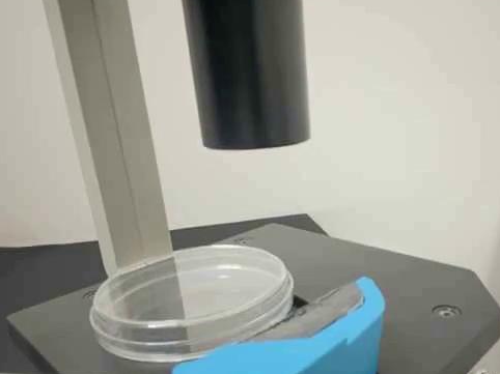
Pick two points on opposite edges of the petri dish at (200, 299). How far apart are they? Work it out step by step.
True size ≈ 8.8 cm
Edges: (97, 336), (286, 268)
Size in pixels = √((286 - 97)² + (336 - 268)²) = 201 px
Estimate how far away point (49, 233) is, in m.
0.992
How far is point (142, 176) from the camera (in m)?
0.292
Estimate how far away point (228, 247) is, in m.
0.271
